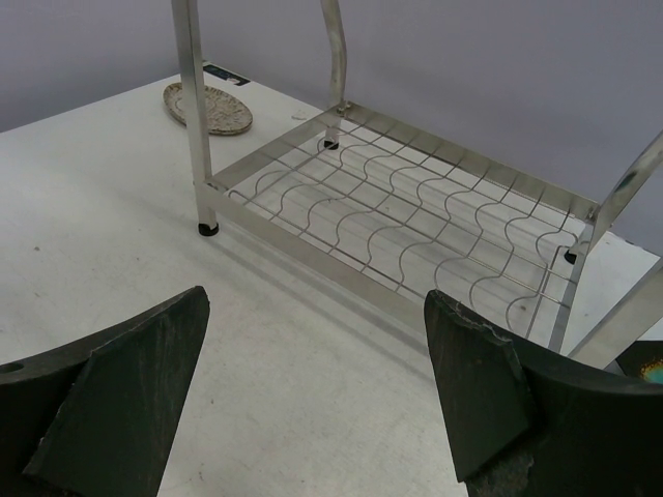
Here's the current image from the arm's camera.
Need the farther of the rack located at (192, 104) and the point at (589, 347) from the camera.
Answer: the rack located at (192, 104)
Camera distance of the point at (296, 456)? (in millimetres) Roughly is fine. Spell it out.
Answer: three hundred twelve millimetres
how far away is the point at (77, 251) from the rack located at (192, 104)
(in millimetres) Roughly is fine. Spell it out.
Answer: two hundred eight millimetres
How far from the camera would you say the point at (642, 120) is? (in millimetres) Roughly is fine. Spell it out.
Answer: four hundred ninety-eight millimetres
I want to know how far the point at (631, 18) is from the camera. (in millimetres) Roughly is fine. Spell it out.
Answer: four hundred fifty-three millimetres
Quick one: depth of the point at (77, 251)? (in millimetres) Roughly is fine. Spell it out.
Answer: four hundred thirty-one millimetres
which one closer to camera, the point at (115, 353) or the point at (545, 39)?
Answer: the point at (115, 353)
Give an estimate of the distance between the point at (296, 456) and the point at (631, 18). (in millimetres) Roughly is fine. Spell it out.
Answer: five hundred seventy-five millimetres
